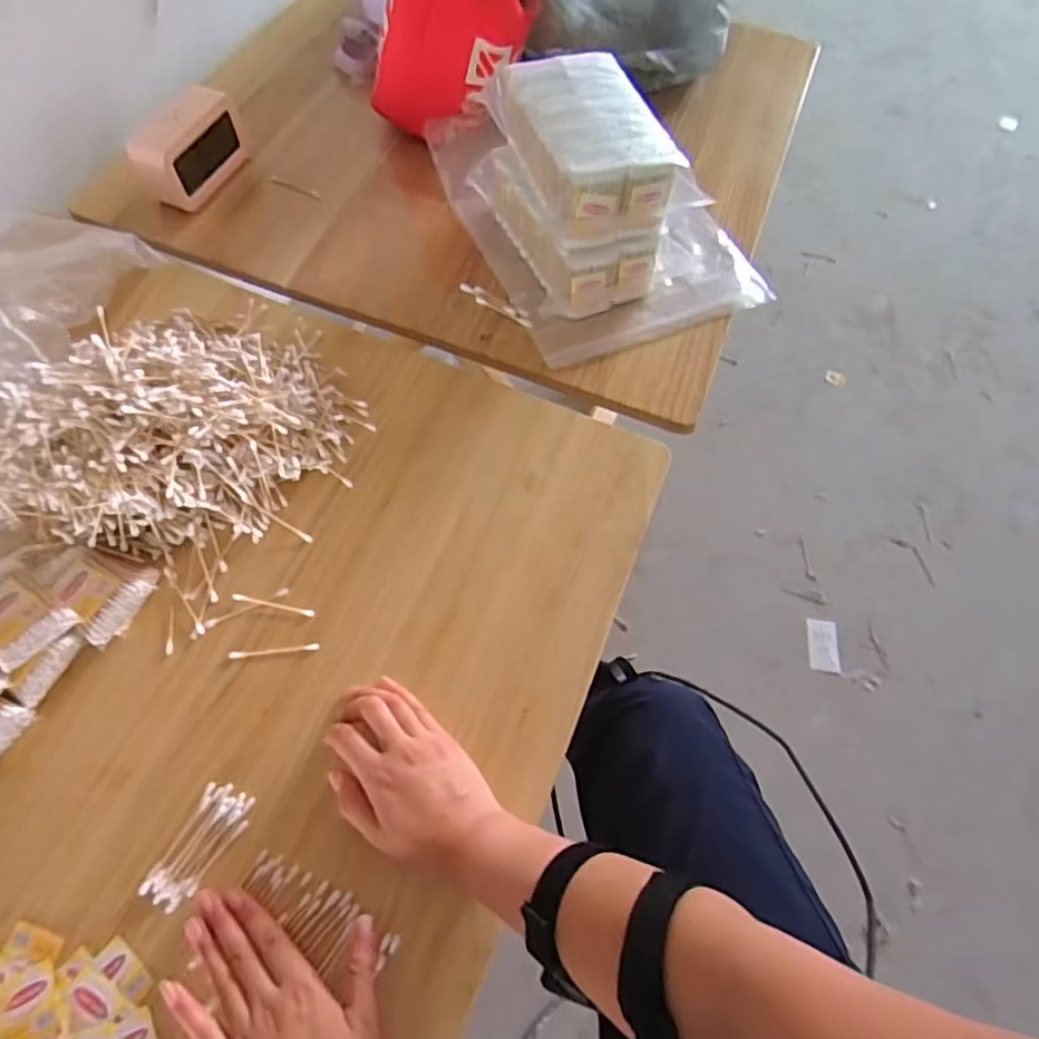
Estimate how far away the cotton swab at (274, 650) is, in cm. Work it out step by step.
Endpoints: (227, 657), (320, 646)
Actual size ≈ 7.8 cm
Apparent size = √((320 − 227)² + (657 − 646)²) = 94 px
Focal length ≈ 630 px
Depth = focal length × actual size / apparent size = 630 × 7.8 / 94 = 52.3 cm
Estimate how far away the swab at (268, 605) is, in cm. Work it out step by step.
Endpoints: (231, 596), (315, 615)
Actual size ≈ 7.4 cm
Apparent size = √((315 − 231)² + (615 − 596)²) = 86 px
Depth = focal length × actual size / apparent size = 630 × 7.4 / 86 = 54.2 cm
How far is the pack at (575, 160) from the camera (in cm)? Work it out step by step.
Endpoints: (543, 58), (642, 229)
Actual size ≈ 20.5 cm
Apparent size = √((642 − 543)² + (229 − 58)²) = 198 px
Depth = focal length × actual size / apparent size = 630 × 20.5 / 198 = 65.2 cm
